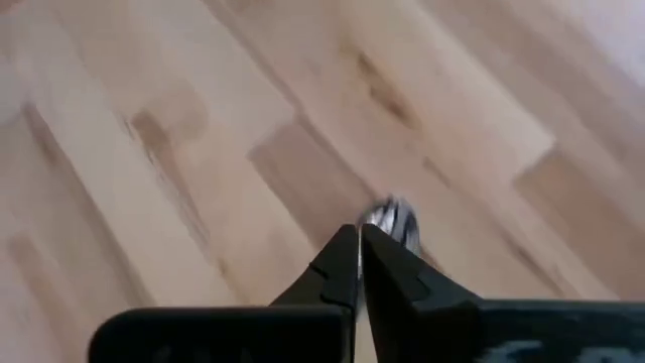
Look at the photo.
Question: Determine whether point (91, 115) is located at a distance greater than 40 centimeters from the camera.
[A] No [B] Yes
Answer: A

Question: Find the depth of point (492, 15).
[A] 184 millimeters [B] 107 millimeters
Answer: A

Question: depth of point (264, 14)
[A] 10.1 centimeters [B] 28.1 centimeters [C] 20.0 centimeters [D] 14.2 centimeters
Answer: C

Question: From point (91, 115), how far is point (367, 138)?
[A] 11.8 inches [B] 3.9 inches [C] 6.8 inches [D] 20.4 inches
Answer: C

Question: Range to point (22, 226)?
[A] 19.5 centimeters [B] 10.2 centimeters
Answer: A

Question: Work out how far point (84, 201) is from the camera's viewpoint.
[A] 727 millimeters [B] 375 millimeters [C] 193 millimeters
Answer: C

